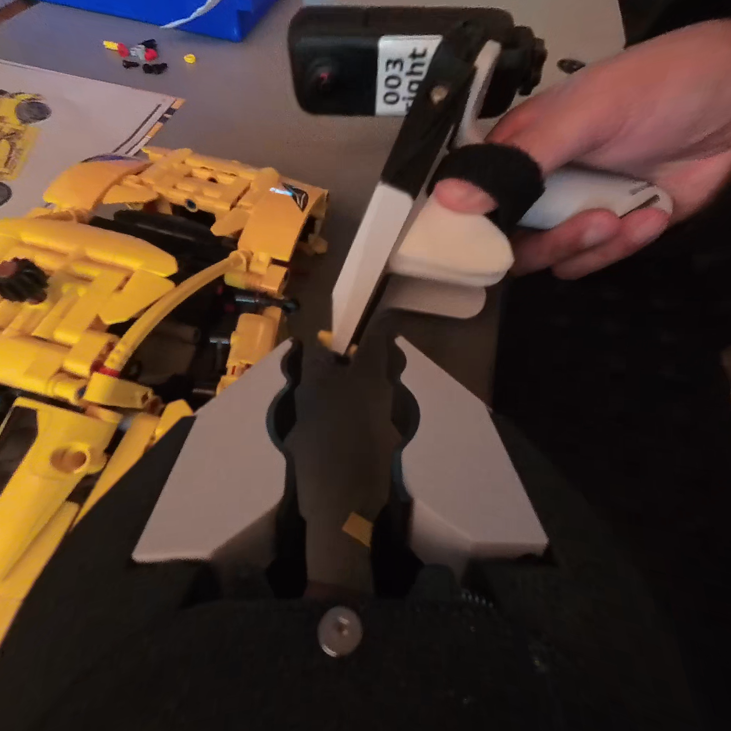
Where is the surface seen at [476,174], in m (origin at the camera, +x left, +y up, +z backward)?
(-0.040, 0.069, -0.138)

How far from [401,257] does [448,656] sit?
12.4 centimetres

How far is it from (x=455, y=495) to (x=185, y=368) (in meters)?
0.113

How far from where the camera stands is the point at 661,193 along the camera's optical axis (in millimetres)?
166

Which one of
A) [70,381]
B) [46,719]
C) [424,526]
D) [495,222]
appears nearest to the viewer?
[46,719]

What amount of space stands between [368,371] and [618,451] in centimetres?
11.4

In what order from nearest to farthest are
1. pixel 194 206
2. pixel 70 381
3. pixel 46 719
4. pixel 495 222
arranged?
pixel 46 719 → pixel 70 381 → pixel 495 222 → pixel 194 206

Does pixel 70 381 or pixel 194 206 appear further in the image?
pixel 194 206

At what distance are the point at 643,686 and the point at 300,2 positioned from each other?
0.576 m

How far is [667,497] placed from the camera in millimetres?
149

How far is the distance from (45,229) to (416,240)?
13.3 cm

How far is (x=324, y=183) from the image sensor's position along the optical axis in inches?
10.28

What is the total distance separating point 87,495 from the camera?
0.106 meters

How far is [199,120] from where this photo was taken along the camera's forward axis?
283 millimetres

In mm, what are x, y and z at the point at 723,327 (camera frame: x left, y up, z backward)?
(-181, 19, -197)

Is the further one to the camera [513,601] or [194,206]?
[194,206]

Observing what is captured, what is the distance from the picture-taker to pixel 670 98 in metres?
0.138

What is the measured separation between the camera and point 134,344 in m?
0.110

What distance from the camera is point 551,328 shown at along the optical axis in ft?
0.640

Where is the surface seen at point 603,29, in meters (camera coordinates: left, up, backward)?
(-0.280, 0.397, -0.461)

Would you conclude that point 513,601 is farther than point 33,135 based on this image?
No

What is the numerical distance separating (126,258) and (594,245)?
0.187 meters

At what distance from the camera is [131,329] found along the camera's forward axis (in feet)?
0.364
